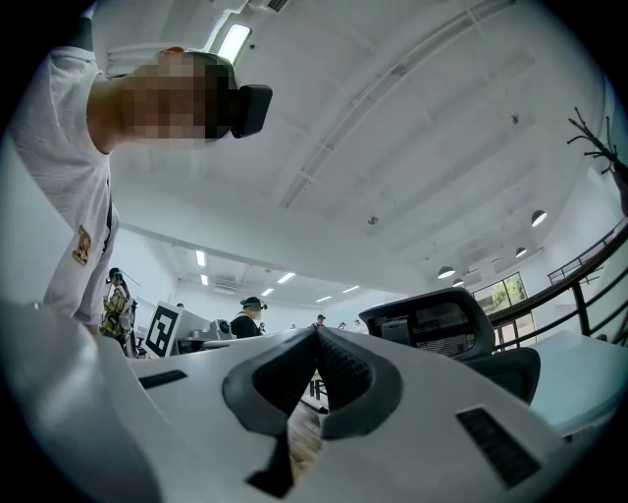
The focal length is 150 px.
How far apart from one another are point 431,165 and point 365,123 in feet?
5.796

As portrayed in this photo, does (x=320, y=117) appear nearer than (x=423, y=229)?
Yes

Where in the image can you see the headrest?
(432, 321)

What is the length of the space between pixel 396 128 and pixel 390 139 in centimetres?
25.7

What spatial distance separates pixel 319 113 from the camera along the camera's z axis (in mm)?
1884

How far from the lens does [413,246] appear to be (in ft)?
14.739

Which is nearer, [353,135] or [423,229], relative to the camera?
[353,135]

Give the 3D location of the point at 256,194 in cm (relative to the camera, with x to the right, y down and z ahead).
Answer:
(-130.7, -128.6, 307.6)

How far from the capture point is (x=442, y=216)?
3.450 metres

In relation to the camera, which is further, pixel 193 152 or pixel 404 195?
pixel 404 195

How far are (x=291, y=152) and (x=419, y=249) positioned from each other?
194.16 inches

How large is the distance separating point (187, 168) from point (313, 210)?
298.4 centimetres

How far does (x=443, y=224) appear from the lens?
12.005 feet

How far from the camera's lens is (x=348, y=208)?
3523mm

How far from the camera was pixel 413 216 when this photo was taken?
3.599 metres

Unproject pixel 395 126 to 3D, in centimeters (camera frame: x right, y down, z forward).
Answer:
(146.4, -226.6, 201.2)

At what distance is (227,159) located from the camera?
234.4 cm

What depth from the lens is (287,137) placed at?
2176 millimetres
